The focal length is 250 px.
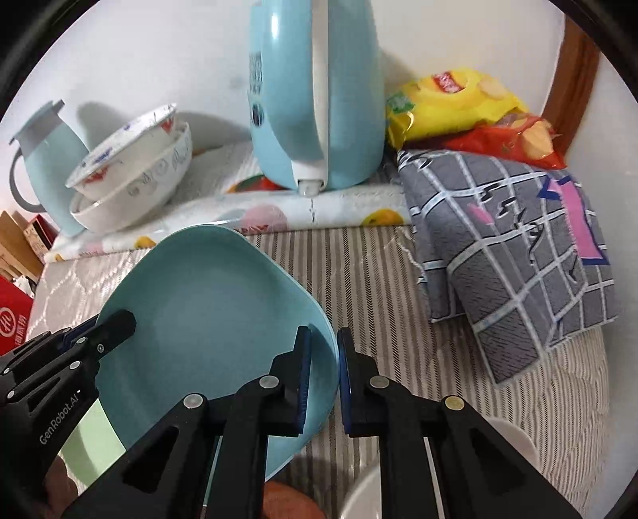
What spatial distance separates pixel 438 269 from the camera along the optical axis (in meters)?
0.165

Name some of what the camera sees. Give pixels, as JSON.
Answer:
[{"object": "blue electric kettle", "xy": [315, 92]}]

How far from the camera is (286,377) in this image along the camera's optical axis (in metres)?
0.080

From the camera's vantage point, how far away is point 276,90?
0.353ft

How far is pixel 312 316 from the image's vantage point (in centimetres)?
11.5

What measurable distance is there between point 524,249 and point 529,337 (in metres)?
0.089

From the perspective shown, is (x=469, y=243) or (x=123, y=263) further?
(x=123, y=263)

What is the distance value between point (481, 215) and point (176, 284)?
0.722 feet

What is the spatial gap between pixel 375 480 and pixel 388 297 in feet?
0.461

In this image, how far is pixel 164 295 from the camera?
0.454 feet

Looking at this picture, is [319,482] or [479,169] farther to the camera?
[479,169]

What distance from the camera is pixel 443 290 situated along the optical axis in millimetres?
164

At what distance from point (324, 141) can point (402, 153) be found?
65mm

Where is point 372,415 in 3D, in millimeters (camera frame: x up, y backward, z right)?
(-44, -65, 15)

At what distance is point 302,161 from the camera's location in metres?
0.192

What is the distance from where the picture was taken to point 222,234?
0.133 meters

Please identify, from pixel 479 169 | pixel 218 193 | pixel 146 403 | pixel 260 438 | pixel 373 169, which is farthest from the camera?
pixel 218 193

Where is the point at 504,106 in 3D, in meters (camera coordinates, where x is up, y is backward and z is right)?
(0.181, -0.167, 0.198)
